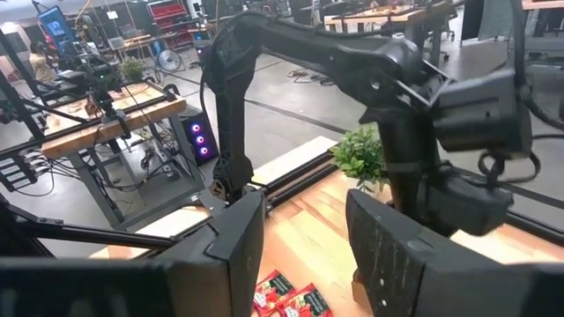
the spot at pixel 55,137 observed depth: 1.60 metres
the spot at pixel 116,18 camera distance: 4.24 metres
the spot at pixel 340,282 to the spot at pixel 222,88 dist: 0.39 metres
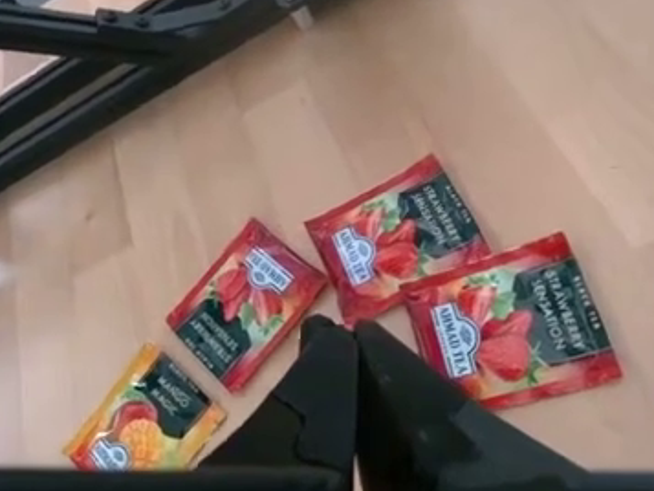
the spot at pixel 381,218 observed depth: 0.31 metres
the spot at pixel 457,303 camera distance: 0.27 metres
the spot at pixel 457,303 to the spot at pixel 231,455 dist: 0.22 metres
